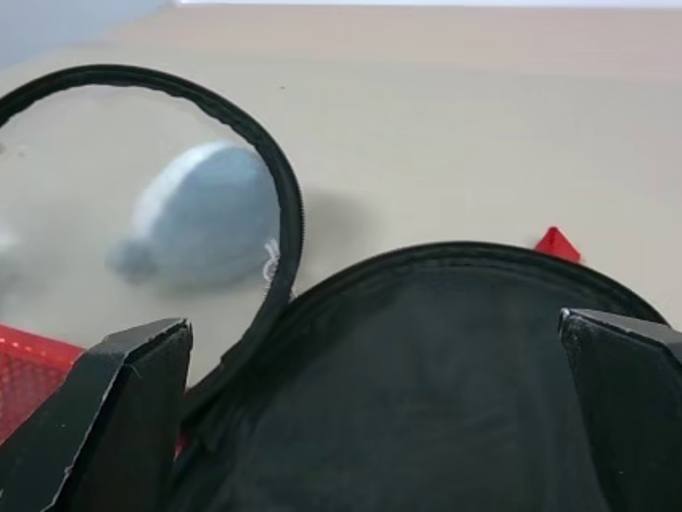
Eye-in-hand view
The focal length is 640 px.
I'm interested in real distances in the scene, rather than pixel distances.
What is the Euclidean distance between point (176,329) and point (86,435)? Roughly is fine.
Answer:
3 cm.
What is the Euclidean distance between point (594,280) and point (446,358)? Roughly is fine.
Answer:
7 cm.
What is the Euclidean distance between point (316,440) and point (182,346)? Roughly is fine.
Answer:
13 cm.
which of point (176,329) and point (316,440) does the camera see from farther away
Answer:
Point (316,440).
I'm trying to figure out if point (594,280) or point (86,435) is closer to the camera. Which?
Answer:
Point (86,435).
Does point (446,358) or point (182,346) sit farther from the camera?
Answer:
Point (446,358).
